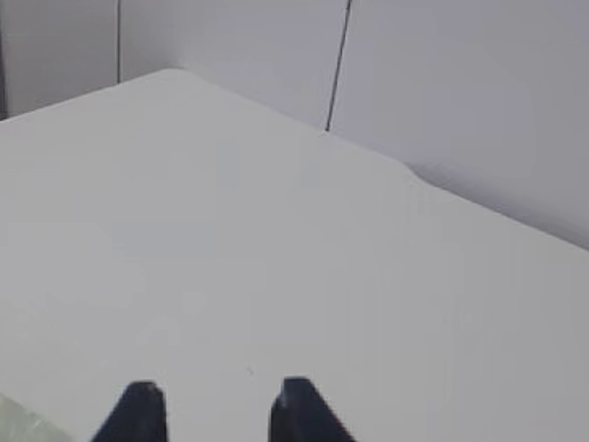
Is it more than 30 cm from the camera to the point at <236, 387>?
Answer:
Yes.
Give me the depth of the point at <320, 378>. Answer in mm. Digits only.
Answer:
665
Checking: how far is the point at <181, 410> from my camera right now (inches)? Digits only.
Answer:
24.0
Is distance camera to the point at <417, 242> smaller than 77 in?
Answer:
Yes.
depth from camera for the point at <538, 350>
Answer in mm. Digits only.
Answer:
737
